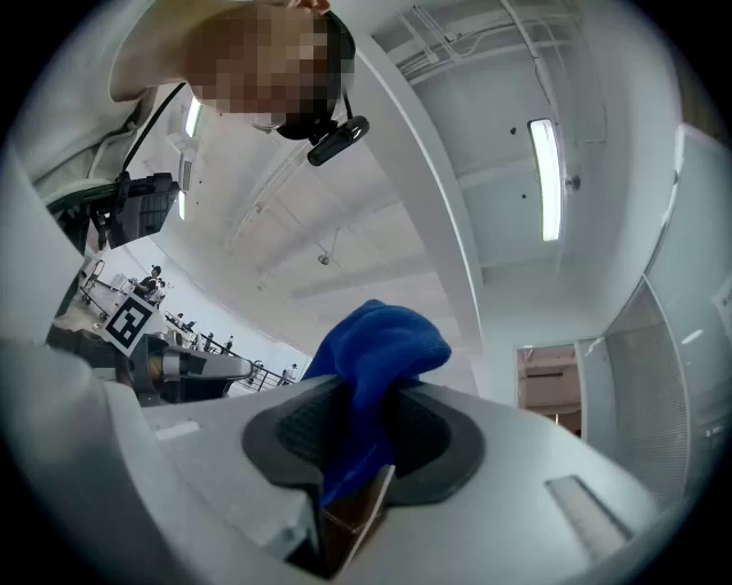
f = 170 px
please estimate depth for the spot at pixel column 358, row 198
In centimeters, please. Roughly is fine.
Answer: 239 centimeters from the camera.
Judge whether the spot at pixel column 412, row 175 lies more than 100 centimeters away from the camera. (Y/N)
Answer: N
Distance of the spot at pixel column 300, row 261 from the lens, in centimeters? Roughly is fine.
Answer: I'd estimate 386 centimeters.
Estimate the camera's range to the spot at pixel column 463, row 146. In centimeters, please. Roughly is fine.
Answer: Its depth is about 150 centimeters.
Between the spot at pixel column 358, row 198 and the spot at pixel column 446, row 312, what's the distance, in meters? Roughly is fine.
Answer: About 3.15 meters.
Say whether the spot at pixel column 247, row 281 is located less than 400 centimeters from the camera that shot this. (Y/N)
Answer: N
